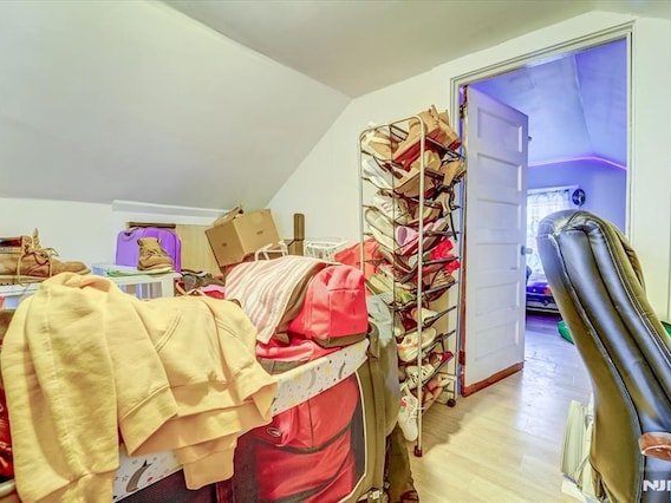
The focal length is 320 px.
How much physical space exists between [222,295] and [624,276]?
105cm

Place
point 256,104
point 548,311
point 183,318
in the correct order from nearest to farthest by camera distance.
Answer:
point 183,318, point 256,104, point 548,311

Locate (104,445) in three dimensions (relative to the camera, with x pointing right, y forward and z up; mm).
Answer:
(-326, 453, -274)

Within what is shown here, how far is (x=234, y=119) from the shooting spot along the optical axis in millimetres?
2433

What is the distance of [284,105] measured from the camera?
8.23ft

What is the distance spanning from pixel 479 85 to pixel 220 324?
286 cm

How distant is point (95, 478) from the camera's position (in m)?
0.44

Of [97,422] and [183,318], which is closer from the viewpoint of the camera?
[97,422]

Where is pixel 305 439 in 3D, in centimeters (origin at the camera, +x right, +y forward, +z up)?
(-8, 82, -48)

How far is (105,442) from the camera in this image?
0.45m

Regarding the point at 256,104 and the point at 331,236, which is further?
the point at 331,236

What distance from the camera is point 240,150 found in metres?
2.73

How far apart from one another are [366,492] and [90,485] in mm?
843

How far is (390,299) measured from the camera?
5.55 ft

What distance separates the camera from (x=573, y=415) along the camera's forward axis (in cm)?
117

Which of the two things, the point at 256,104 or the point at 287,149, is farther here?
the point at 287,149

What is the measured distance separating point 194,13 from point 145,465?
2039mm

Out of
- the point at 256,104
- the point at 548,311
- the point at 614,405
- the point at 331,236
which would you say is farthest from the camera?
the point at 548,311

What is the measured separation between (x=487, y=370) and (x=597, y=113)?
2.76 metres

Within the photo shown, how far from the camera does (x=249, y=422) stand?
633 millimetres

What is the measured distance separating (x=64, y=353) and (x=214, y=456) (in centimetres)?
31

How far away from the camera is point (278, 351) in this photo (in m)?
0.85

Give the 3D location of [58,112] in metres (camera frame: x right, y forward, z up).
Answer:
(-1.62, 1.88, 0.81)
